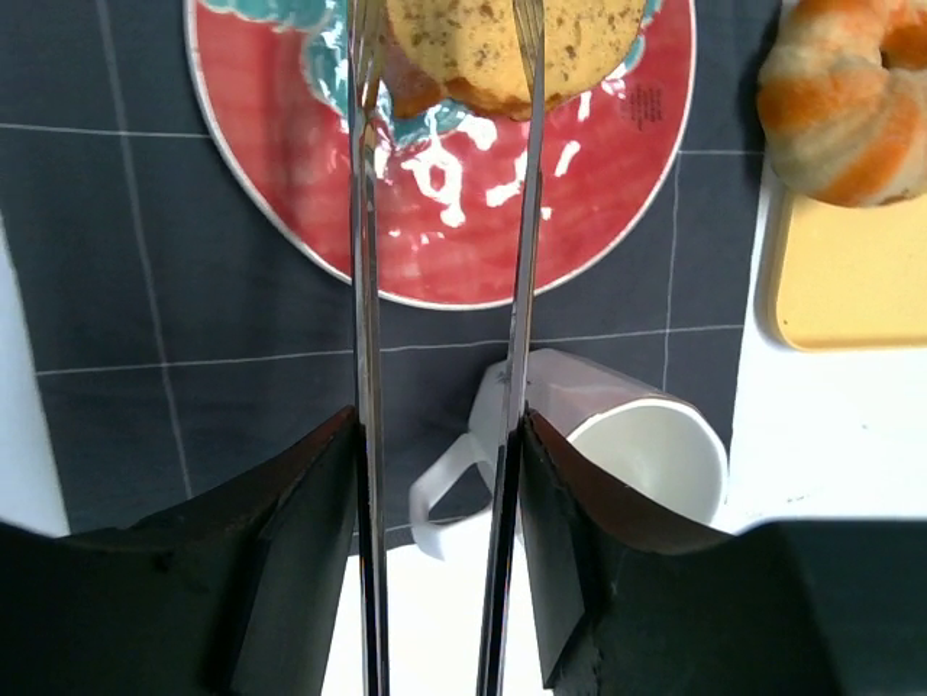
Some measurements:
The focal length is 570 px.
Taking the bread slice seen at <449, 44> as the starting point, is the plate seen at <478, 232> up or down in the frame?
down
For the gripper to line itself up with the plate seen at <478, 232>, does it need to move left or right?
right
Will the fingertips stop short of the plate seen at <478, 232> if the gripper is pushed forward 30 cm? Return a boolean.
false
